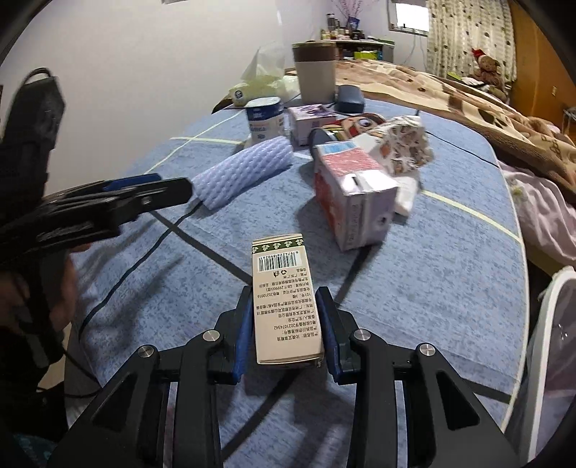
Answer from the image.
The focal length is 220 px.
### Distance of the barcode at 279,261 from the lens, in mm?
Looks like 117 mm.

### depth of pixel 422,106 relative to pixel 295,370, how much more
(in mm)
Something like 369 mm.

### Is pixel 369,158 out past 70 mm from the camera? Write 1 for yes and 0 for no.
1

### Camera distance of pixel 454,183, in mm?
185 mm from the camera.

### I want to know how far pixel 158,297 is from the camera. (in mm)
151 mm or so.

### How far is pixel 158,297 located from the barcode at 279,261, in mm?
Straight line: 107 mm.

### Is pixel 107,225 located more distant from the camera compared to pixel 440,297? Write 1 for yes and 0 for no.
0

### Determine the distance from pixel 107,225 to pixel 369,158. (in mm)
164 mm

